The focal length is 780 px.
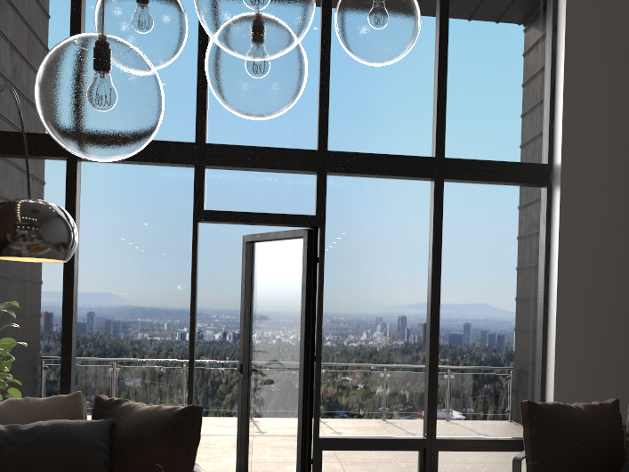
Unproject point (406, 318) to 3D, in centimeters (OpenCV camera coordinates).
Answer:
(68, 61, 569)

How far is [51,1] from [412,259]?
309cm

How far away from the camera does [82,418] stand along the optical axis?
404 centimetres

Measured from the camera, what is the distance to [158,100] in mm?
1557

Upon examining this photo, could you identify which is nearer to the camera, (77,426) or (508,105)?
(77,426)

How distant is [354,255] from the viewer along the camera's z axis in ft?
18.7

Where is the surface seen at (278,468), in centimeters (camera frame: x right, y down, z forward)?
(-28, 176, 577)

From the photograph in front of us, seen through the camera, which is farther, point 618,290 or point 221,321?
point 221,321

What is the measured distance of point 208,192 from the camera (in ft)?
18.7

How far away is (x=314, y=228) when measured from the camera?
224 inches

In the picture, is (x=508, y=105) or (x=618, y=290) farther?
(x=508, y=105)

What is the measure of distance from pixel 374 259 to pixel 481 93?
1.49 m

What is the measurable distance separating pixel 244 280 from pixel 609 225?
2.82 meters

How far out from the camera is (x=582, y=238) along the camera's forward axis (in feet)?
18.3

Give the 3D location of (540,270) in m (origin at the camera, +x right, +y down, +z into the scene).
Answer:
(1.70, 0.25, 5.78)

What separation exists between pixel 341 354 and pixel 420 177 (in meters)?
1.41

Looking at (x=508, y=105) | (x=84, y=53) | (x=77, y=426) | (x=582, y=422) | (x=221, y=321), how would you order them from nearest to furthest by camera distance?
(x=84, y=53)
(x=77, y=426)
(x=582, y=422)
(x=508, y=105)
(x=221, y=321)

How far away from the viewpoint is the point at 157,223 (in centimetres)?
563

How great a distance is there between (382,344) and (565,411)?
1659 mm

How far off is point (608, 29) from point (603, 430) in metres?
3.01

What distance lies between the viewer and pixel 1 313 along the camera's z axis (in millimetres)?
5495

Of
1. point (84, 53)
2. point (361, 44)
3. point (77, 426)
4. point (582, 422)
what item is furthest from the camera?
point (582, 422)

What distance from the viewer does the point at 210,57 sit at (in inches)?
72.6
